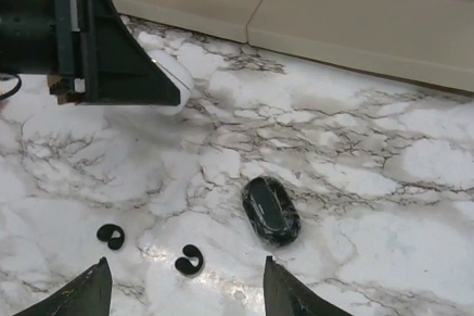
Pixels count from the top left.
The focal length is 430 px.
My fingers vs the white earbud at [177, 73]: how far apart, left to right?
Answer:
0.6 in to the left
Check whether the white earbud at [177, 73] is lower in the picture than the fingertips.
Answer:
No
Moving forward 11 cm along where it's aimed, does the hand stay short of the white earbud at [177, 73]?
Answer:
Yes
